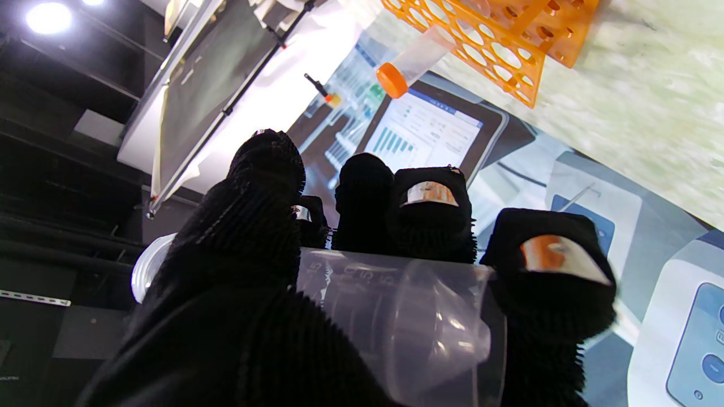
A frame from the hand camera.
Looking through the camera, the spot at (658, 367) is about forty-two centimetres away.
Looking through the camera, the spot at (413, 142) is about eighty-two centimetres away.
Looking through the camera, the spot at (51, 78) is about three hundred twelve centimetres away.
Looking through the camera, the spot at (600, 96) is about twenty-nine centimetres away.
Looking through the camera, the spot at (199, 42) is about two hundred thirty-one centimetres away.
Looking through the camera, the spot at (635, 149) is about thirty-two centimetres away.
The camera's distance to the spot at (42, 325) comes out to two hundred ten centimetres.
